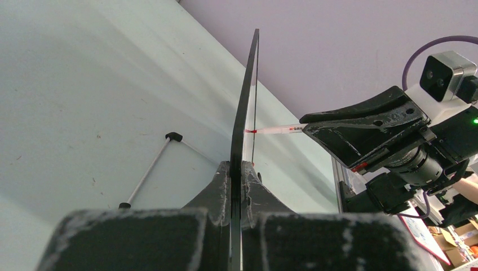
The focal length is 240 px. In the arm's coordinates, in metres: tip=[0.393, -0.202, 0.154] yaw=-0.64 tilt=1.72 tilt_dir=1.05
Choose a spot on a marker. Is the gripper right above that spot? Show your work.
Marker: at (287, 129)
Going straight down, the gripper lands at: (137, 257)
Gap right in the image ≈ 0.088 m
Gap up in the image ≈ 0.129 m
Image right, in the arm's axes = (cos(yaw), sin(yaw)) = (cos(-0.64), sin(-0.64)) = (0.802, -0.597)
Image up, in the arm's axes = (-sin(yaw), cos(yaw)) = (0.597, 0.802)
Move = gap right · image right + gap up · image up = 0.088 · (0.802, -0.597) + 0.129 · (0.597, 0.802) = (0.148, 0.051) m
Target = tip + move = (0.393, -0.202) + (0.148, 0.051) = (0.541, -0.151) m
Length of the move = √(0.148² + 0.051²) = 0.157 m
Lined up (within 0.02 m)? 0.157 ≥ 0.02, so no
